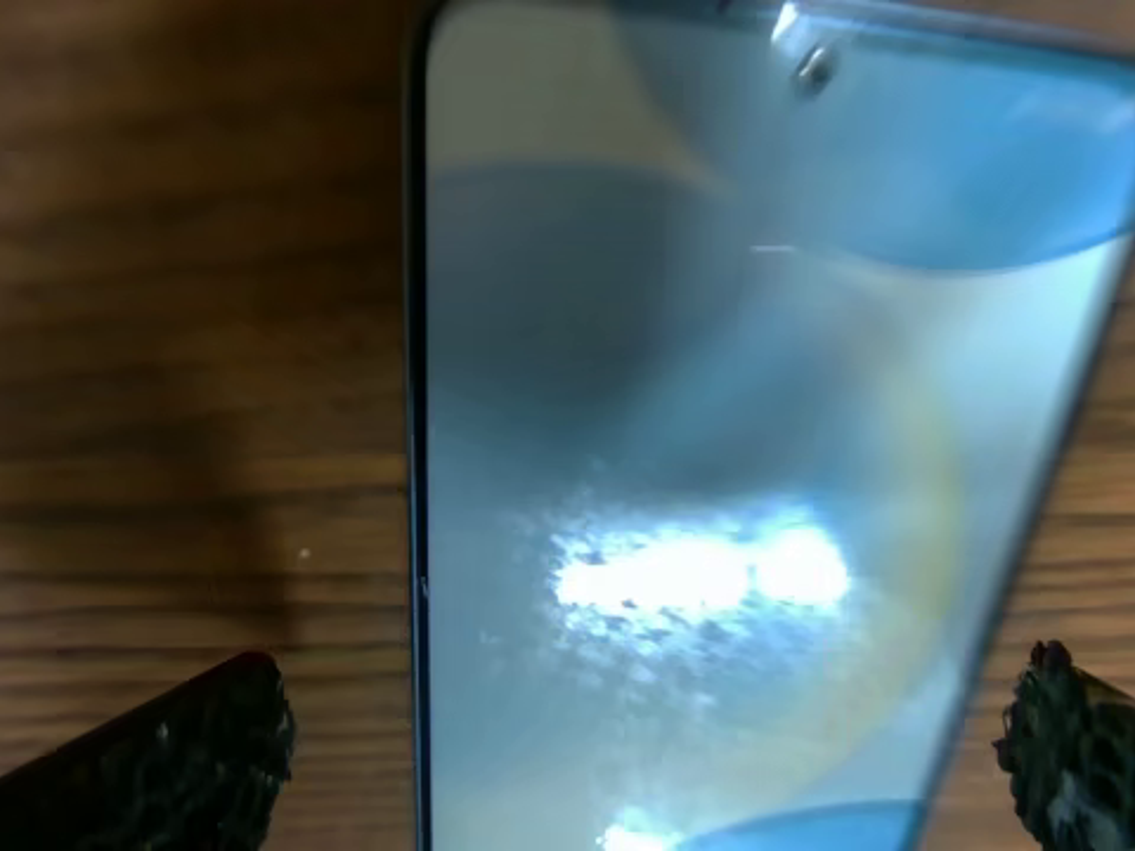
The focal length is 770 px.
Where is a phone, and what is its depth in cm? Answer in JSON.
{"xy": [781, 211], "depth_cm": 8.3}
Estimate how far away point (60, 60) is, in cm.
7.3
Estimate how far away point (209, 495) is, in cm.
9.3
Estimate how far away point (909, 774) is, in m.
0.12
